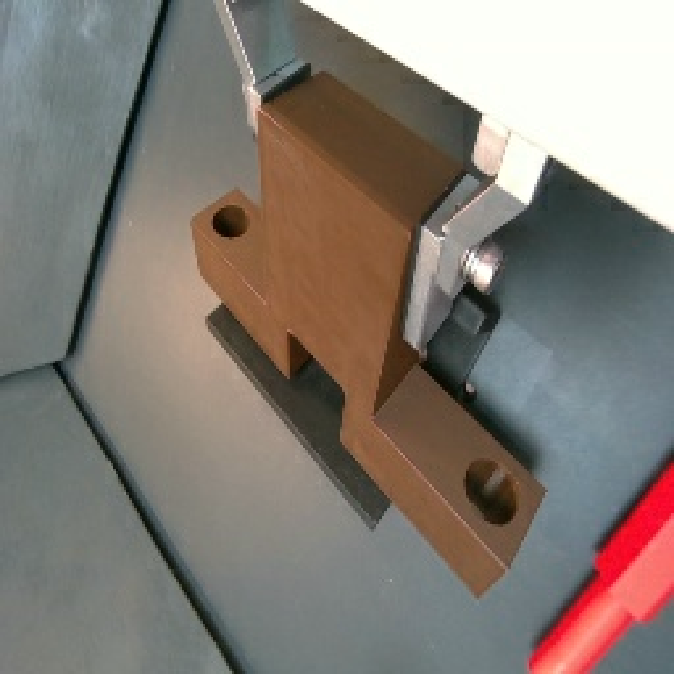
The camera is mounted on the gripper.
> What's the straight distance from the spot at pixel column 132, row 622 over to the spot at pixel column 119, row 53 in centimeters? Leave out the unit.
29.1
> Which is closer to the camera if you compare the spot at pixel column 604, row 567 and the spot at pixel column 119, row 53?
spot at pixel column 604, row 567
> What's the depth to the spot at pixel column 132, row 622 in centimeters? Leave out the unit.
27.5
